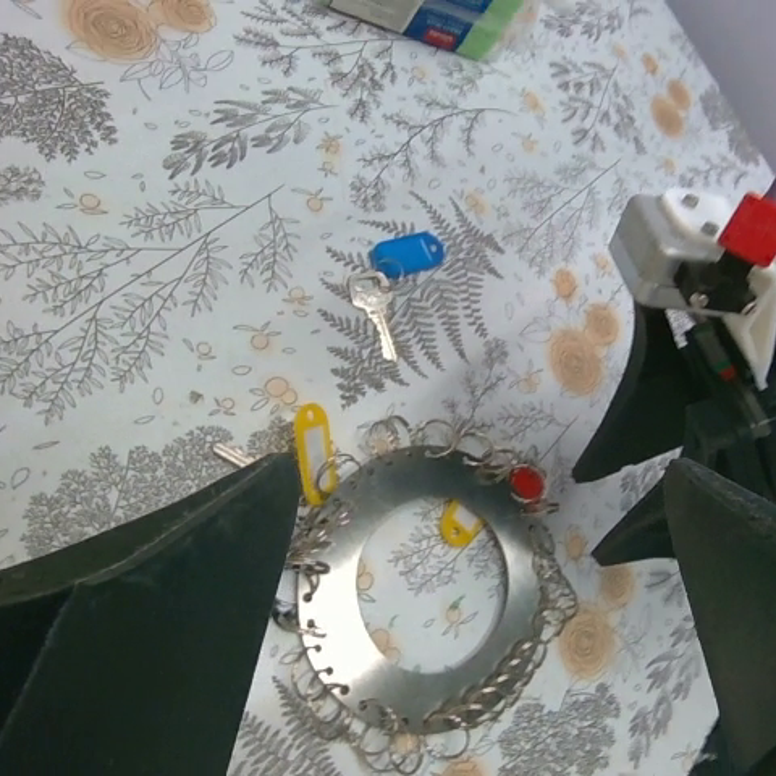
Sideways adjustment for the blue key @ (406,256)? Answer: Left 4.5 cm
